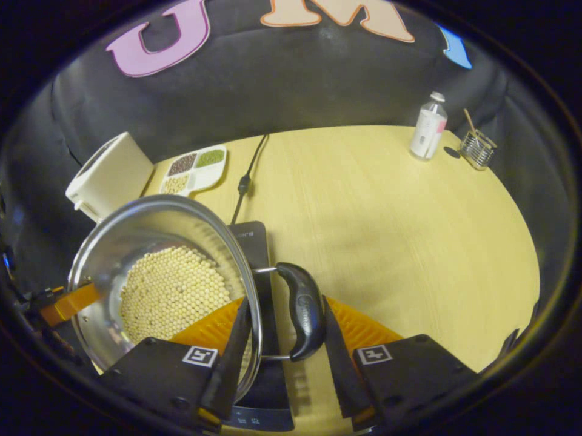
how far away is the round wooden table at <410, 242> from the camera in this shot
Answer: 248 mm
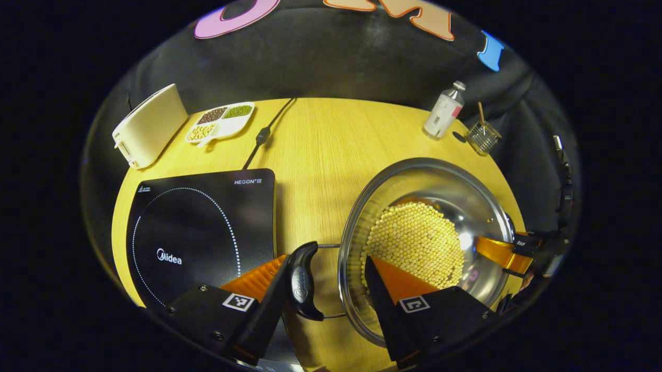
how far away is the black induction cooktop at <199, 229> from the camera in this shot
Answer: 137 mm
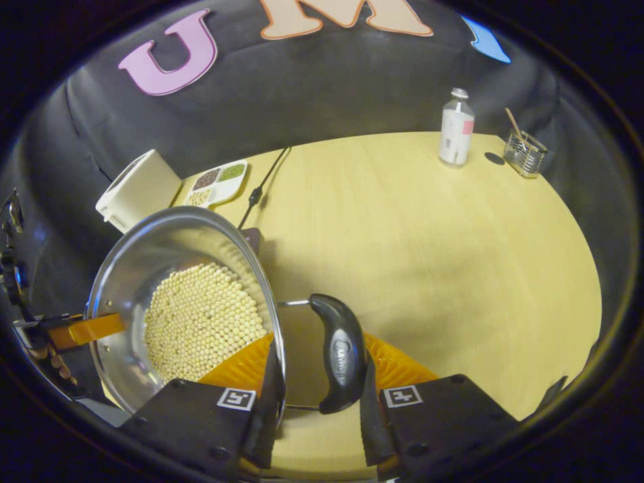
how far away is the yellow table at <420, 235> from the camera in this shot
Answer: 284 mm
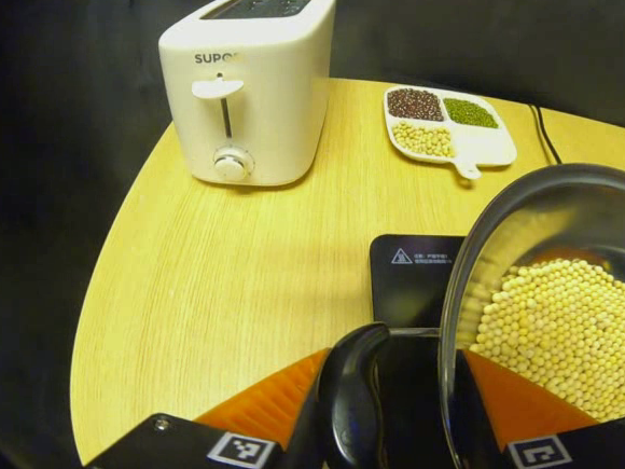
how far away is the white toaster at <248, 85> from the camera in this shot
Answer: 214 mm
